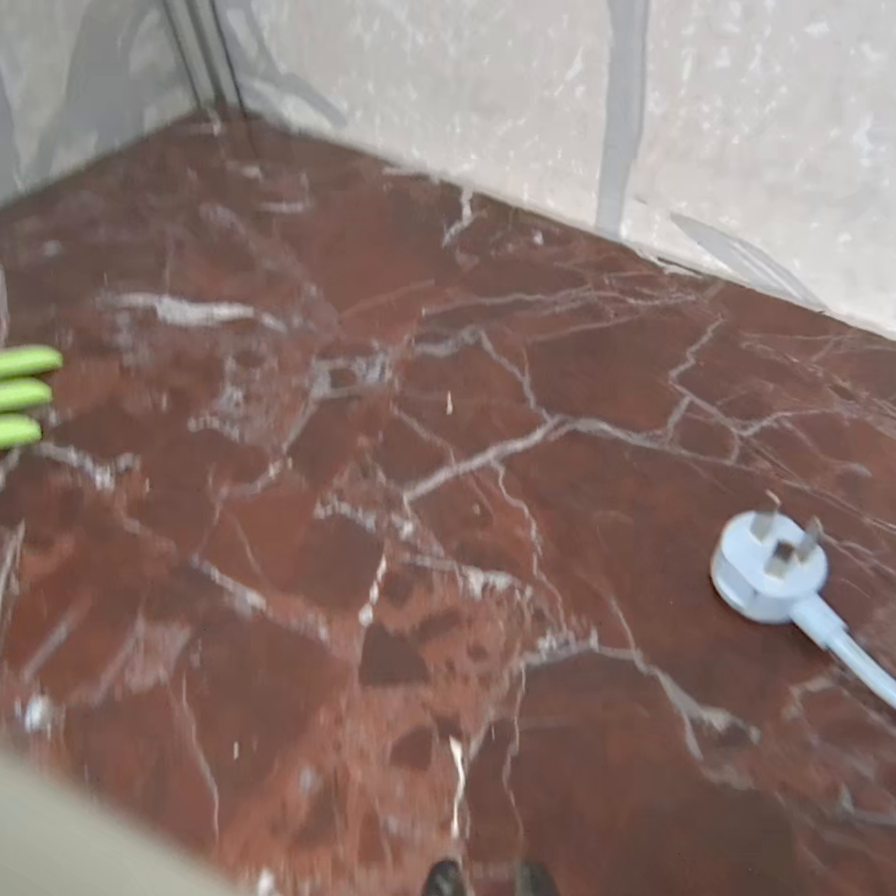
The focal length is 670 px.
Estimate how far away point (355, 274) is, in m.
0.397
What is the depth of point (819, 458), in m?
0.290
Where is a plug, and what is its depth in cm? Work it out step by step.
Pixel: (768, 558)
Edge pixels: (742, 615), (793, 520)
Size in pixels = √((793 − 742)² + (615 − 520)²) = 108 px
Physical size ≈ 3.8 cm
Distance = focal length × physical size ÷ size in pixels = 670 × 3.8 ÷ 108 = 23.6 cm
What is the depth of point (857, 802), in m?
0.207
